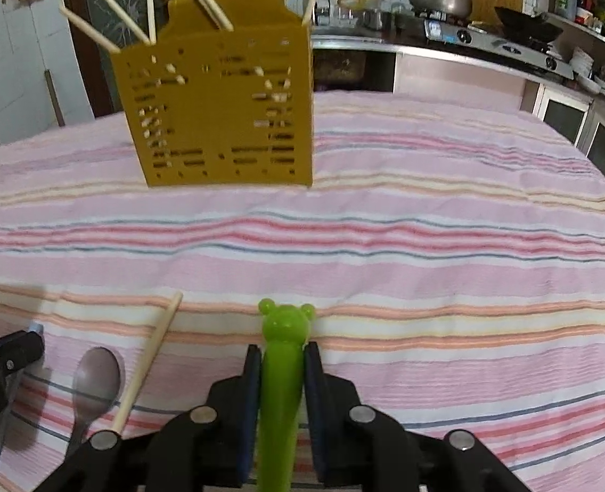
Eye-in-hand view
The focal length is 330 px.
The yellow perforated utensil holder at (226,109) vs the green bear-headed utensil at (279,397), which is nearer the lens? It's the green bear-headed utensil.
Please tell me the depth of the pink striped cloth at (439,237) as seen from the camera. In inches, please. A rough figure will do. Maybe 8 inches.
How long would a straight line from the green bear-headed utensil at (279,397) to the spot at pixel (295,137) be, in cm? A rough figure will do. Approximately 19 centimeters.
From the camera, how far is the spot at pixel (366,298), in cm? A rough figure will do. Depth: 18 centimeters.
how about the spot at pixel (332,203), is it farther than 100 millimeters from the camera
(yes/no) Yes
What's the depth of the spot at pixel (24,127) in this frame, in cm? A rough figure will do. I'd say 114 centimeters.
